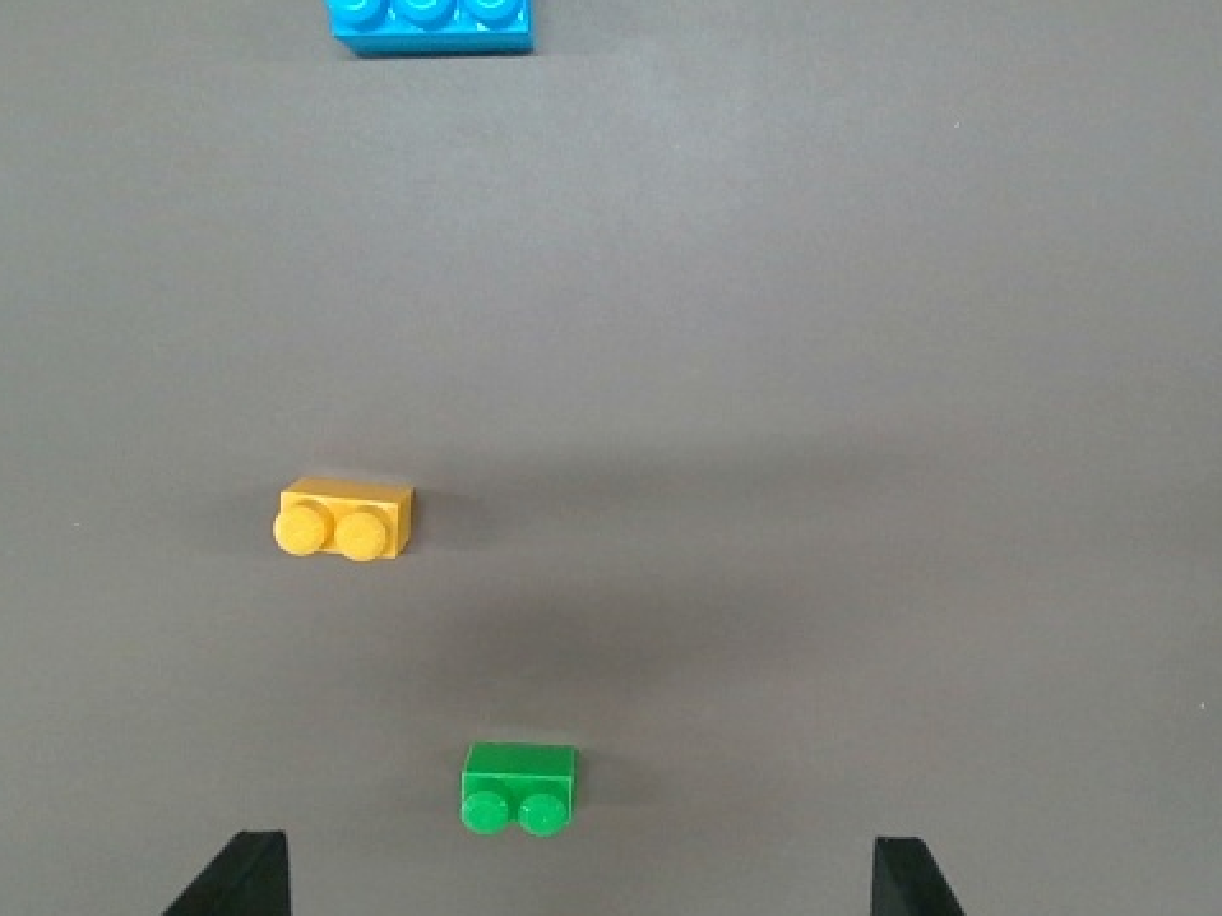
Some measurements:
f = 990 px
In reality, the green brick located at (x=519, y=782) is 62 mm wide.
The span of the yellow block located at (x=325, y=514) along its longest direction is 66 mm.
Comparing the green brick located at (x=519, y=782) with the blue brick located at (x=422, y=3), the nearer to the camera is the blue brick.
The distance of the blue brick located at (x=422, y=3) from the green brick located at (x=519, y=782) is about 407 mm.
